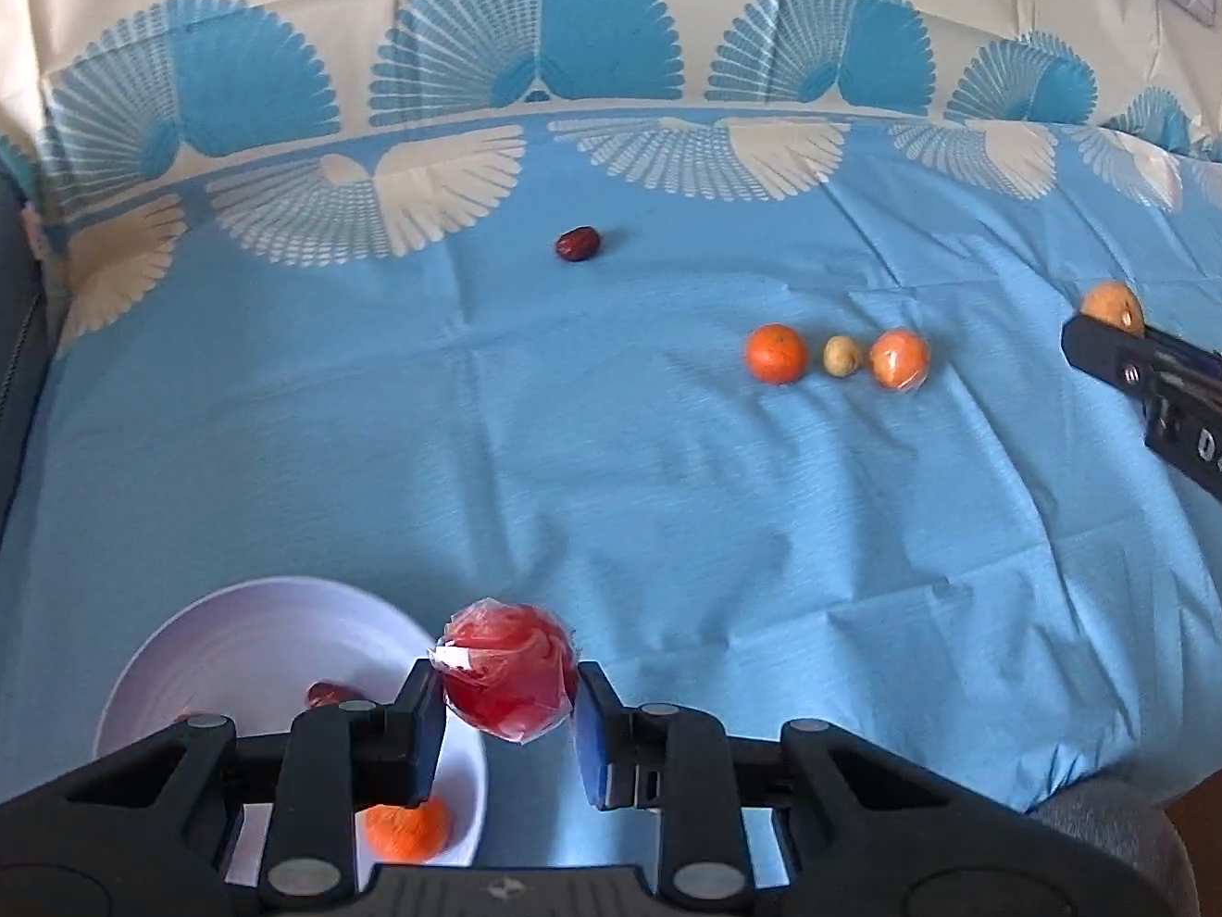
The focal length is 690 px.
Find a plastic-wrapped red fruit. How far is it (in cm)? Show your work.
Location: (509, 680)
Endpoints: (492, 734), (514, 604)
Size in pixels = sqrt((514 - 492)**2 + (734 - 604)**2) = 132 px
Actual size ~ 2.9 cm
Distance = focal length * actual size / size in pixels = 690 * 2.9 / 132 = 15.2 cm
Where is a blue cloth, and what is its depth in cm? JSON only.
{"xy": [532, 466], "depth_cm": 37.9}
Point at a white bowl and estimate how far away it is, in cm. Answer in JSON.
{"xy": [236, 624], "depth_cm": 32.5}
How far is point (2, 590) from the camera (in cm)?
35.3
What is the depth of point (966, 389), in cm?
38.1
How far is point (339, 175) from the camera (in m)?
0.514
